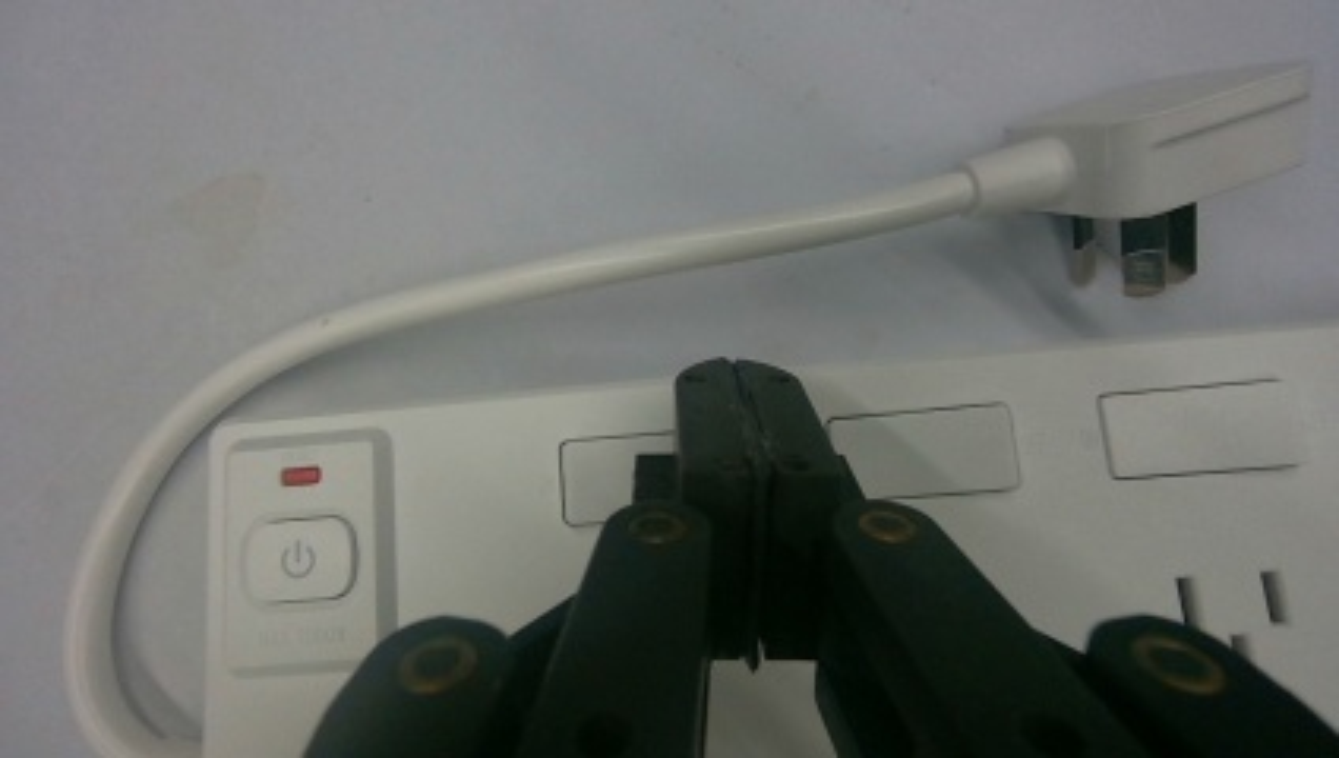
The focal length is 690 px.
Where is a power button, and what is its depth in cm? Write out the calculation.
Location: (298, 547)
Edge pixels: (244, 560), (355, 560)
Span in the image = 355 - 244 = 111 px
Physical span: about 1.9 cm
Distance from the camera = focal length * physical span / span in the image = 690 * 1.9 / 111 = 11.8 cm
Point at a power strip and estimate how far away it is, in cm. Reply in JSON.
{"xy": [1119, 465], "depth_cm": 10.8}
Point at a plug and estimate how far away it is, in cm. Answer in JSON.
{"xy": [1179, 137], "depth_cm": 10.4}
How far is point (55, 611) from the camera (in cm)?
14.0
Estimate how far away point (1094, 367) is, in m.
0.111
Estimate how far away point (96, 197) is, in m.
0.155
